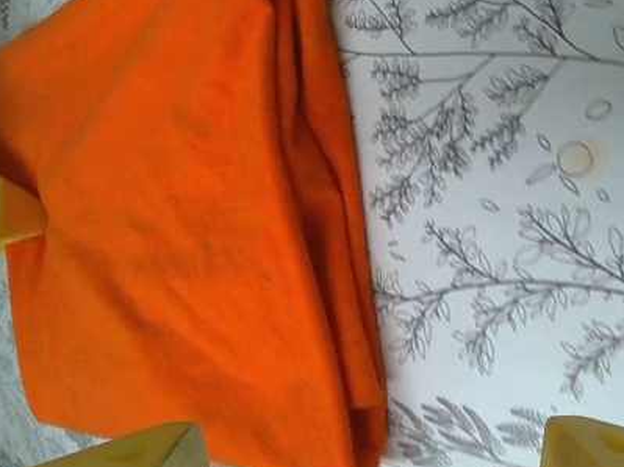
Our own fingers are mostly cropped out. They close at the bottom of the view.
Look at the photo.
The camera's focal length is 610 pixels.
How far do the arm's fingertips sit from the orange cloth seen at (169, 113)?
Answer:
~17.2 cm
